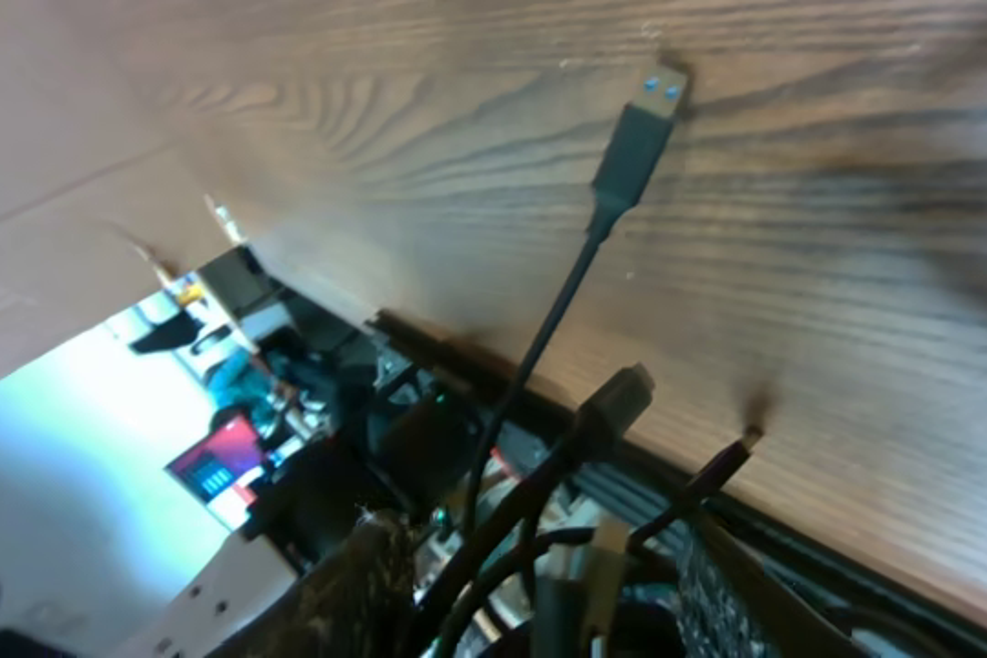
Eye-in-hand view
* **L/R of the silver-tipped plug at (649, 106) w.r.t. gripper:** Right.
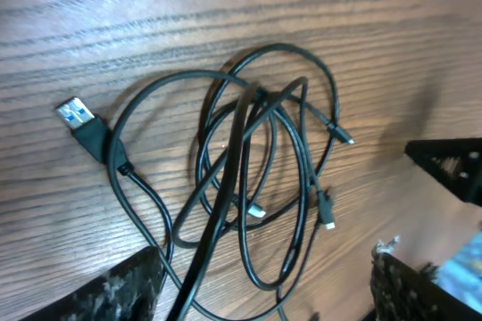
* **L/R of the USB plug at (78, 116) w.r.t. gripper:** Left.
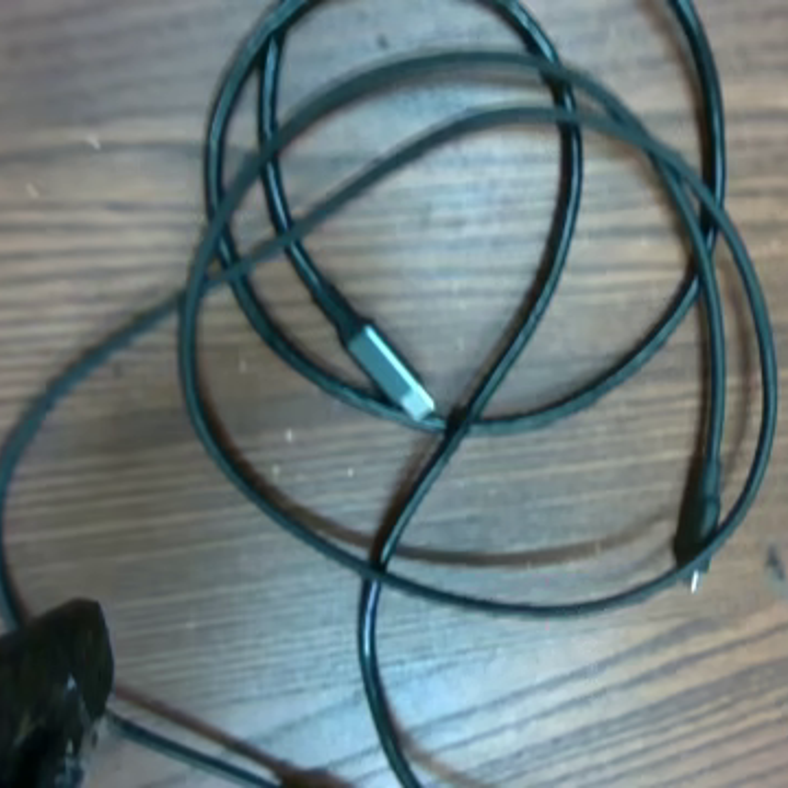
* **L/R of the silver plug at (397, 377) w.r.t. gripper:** Left.
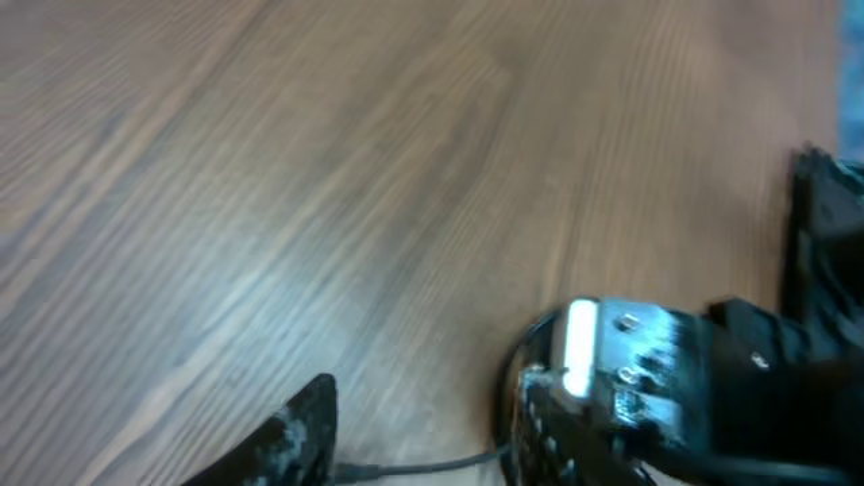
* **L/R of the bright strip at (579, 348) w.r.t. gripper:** Right.
